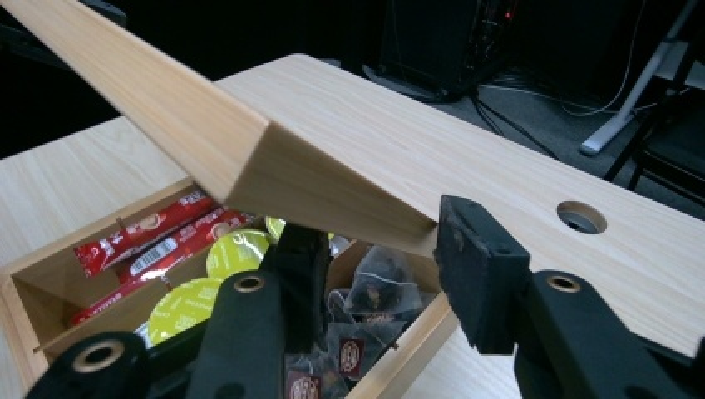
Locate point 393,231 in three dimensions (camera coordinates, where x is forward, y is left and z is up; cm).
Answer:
(8.8, -1.0, -0.8)

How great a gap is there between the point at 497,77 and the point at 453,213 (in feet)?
7.306

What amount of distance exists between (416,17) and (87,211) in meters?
1.575

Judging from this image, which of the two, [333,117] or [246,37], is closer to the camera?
[333,117]

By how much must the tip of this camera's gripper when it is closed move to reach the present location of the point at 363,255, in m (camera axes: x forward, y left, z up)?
(0.154, 0.000, -0.035)

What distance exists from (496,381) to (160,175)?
1.306 ft

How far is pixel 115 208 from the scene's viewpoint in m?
0.379

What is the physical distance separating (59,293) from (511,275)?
31.1 centimetres

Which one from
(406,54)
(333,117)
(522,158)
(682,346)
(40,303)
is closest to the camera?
(40,303)

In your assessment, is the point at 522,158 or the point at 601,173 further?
the point at 601,173

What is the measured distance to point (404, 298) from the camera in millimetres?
242

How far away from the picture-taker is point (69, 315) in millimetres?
267

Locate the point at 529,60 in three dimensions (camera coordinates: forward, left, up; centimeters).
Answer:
(188.0, -93.0, 72.5)

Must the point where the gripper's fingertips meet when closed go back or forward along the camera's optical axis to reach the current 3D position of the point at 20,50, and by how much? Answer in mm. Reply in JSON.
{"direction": "forward", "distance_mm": 66}

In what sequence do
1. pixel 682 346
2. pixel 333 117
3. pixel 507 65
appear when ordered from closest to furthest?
pixel 682 346 → pixel 333 117 → pixel 507 65

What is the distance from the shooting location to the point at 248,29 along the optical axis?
4.776ft

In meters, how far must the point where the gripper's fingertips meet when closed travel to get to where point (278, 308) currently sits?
0.056

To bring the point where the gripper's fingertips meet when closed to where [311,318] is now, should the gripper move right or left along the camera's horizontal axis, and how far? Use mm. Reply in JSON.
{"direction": "left", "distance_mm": 17}

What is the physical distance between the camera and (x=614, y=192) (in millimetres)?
418

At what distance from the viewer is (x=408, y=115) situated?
1.743 ft

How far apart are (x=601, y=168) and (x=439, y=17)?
92.9cm

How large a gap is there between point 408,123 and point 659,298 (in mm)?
337

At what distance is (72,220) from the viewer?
0.367 meters

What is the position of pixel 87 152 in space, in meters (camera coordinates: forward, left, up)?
(0.450, 0.332, 0.059)

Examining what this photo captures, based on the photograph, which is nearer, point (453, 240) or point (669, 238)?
point (453, 240)

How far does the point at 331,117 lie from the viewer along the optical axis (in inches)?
20.49

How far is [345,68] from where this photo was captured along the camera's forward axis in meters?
1.763
